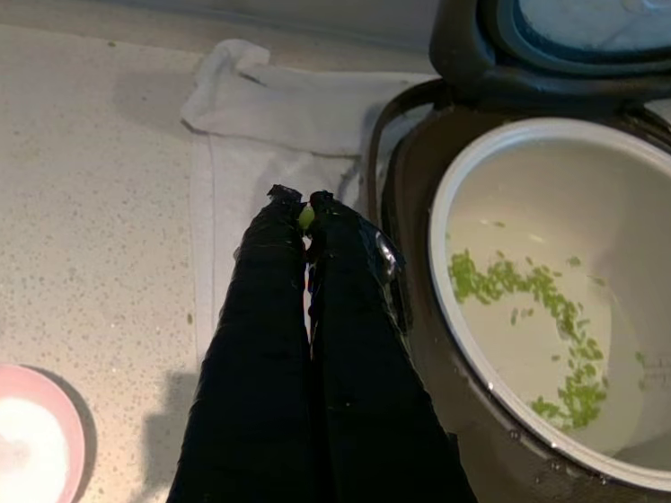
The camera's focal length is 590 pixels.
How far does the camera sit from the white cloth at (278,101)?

Roughly 57.1 centimeters

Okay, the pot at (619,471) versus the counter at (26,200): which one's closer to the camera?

The pot

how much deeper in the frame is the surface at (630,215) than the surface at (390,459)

Roughly 38.6 centimeters

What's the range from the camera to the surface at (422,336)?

Roughly 33.6 centimeters

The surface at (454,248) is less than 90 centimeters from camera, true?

Yes

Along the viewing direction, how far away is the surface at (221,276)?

Roughly 48.4 centimeters

